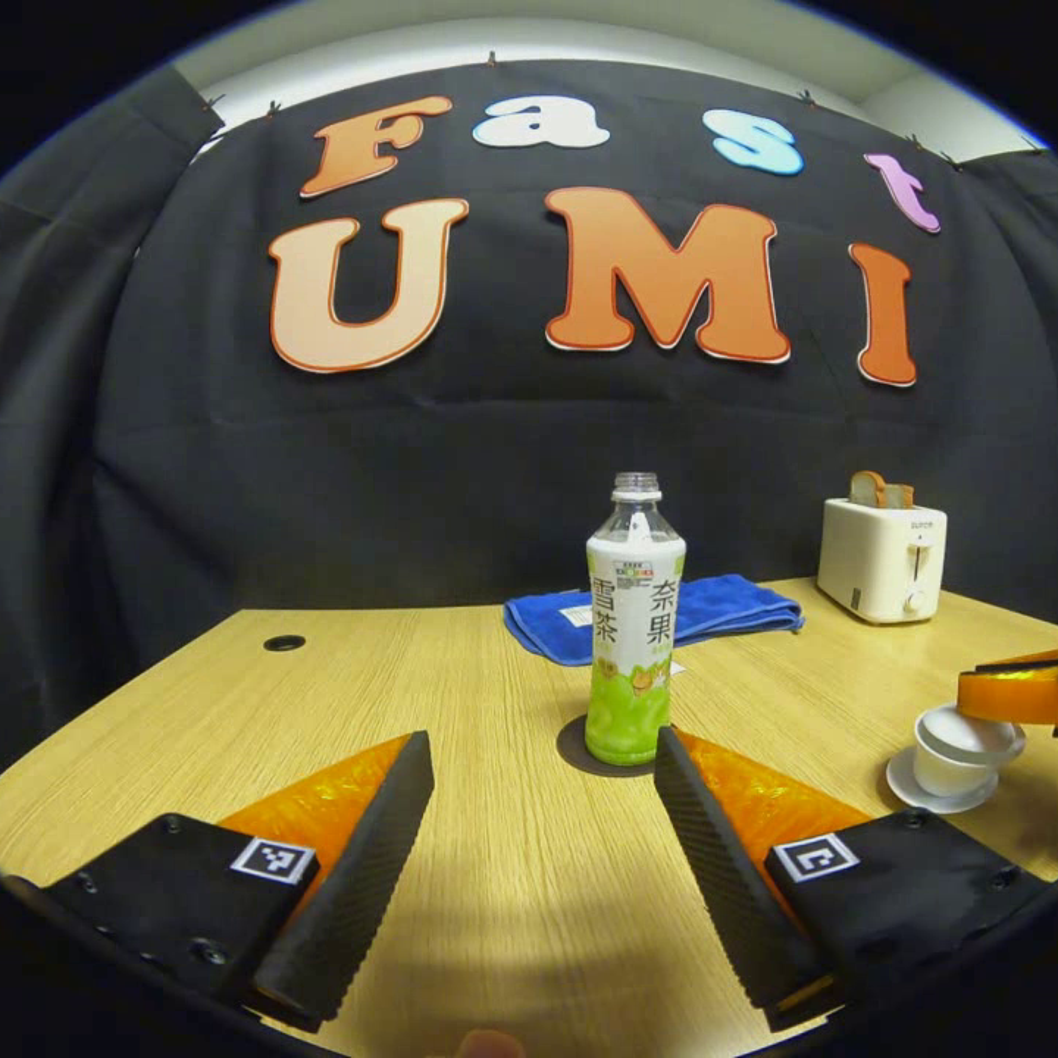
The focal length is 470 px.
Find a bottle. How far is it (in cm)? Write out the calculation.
Location: (634, 548)
Edges: (592, 618), (674, 619)
Size in pixels = sqrt((674 - 592)**2 + (619 - 618)**2) = 82 px
Real size ~ 5.1 cm
Depth = focal length * real size / size in pixels = 470 * 5.1 / 82 = 29.2 cm
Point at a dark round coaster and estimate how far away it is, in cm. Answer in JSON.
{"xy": [575, 751], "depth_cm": 32.1}
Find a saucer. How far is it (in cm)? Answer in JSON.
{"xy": [895, 769], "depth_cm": 20.5}
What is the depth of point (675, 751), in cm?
12.8
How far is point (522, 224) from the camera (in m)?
0.53
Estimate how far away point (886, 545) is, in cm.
48.6
